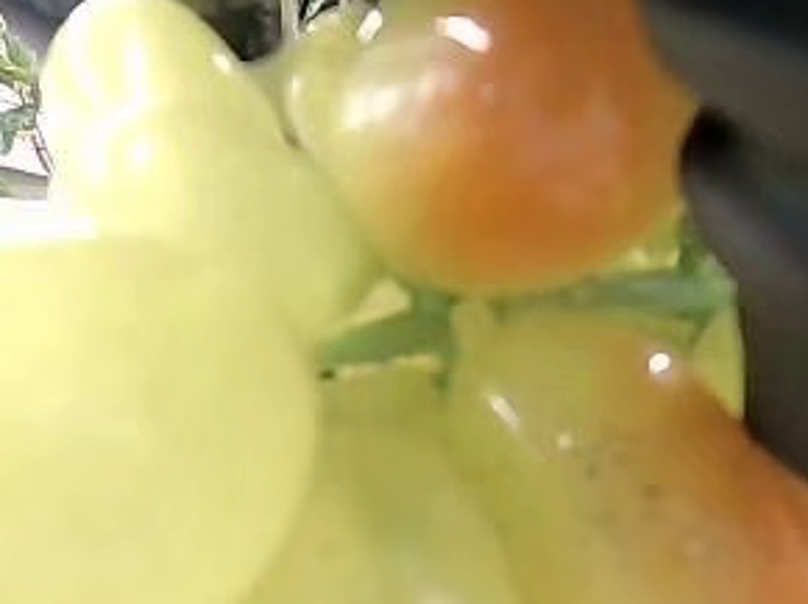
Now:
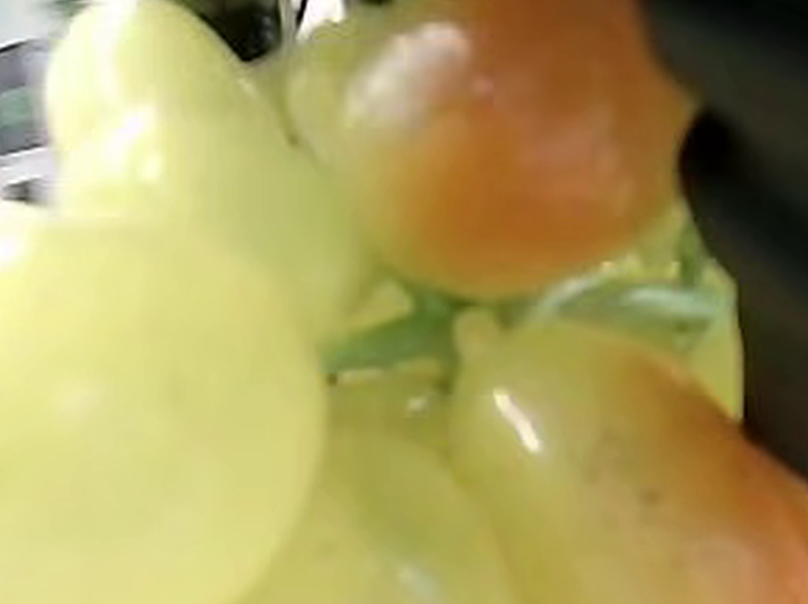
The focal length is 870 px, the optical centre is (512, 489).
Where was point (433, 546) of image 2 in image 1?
moved
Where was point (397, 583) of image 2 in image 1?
moved
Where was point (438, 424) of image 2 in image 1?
moved
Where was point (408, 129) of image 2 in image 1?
moved
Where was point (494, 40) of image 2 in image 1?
moved
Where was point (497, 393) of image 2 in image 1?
moved
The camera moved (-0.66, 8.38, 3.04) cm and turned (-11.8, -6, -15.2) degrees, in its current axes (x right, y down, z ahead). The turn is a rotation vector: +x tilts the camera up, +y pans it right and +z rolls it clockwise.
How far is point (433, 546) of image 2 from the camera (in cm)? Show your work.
In image 1: it moved, so can't triangulate
Depth by eye ≈ 7.7 cm
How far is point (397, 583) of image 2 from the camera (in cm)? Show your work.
In image 1: it moved, so can't triangulate
Depth by eye ≈ 7.5 cm
